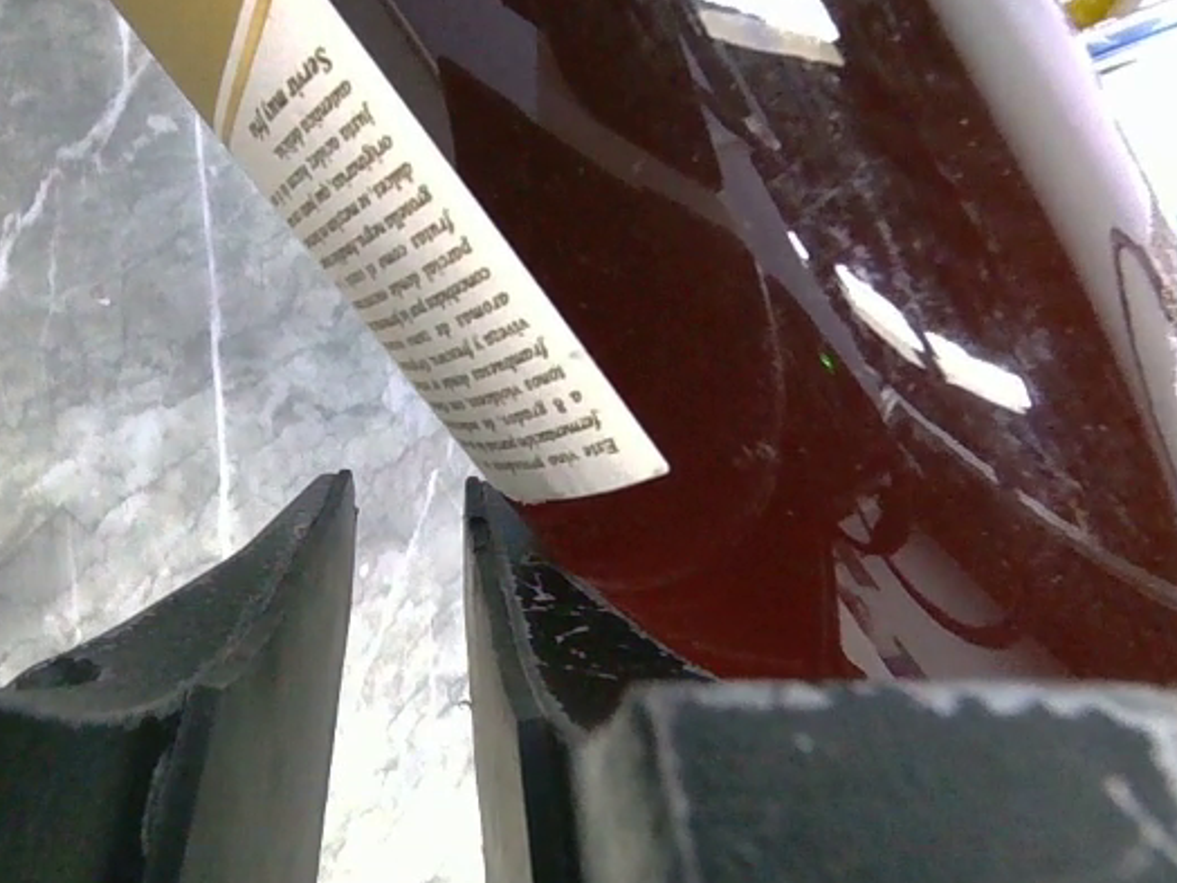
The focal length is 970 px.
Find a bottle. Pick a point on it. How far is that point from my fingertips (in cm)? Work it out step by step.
Where the fingertips would meet: at (409, 497), depth ≈ 14.9 cm
Bottle: at (645, 95), depth ≈ 7.5 cm
Ahead = object depth - fingertip depth = 7.5 - 14.9 = -7.4 cm
Right of the fingertips ≈ 2.1 cm
Down from the fingertips ≈ -4.0 cm
Straight-line distance = √(ahead² + right² + down²) = √((-7.4)² + 2.1² + (-4.0)²) = 8.7 cm
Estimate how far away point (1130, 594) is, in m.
0.088
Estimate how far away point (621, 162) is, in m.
0.077
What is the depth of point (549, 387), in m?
0.086
